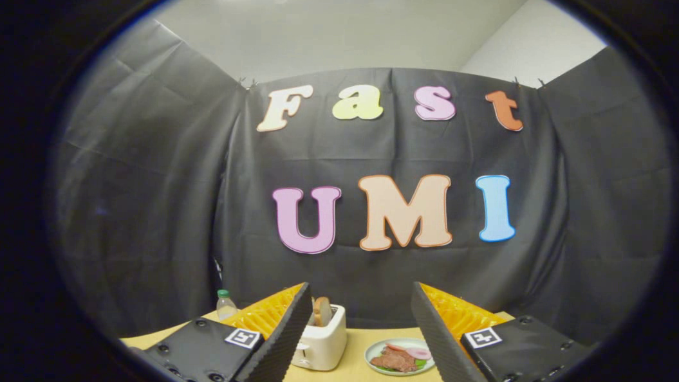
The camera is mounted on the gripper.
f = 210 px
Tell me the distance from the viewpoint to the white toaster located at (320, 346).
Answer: 33.6 cm
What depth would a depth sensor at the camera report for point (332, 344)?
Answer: 35.7 cm
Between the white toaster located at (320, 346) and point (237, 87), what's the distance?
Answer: 153.4 cm
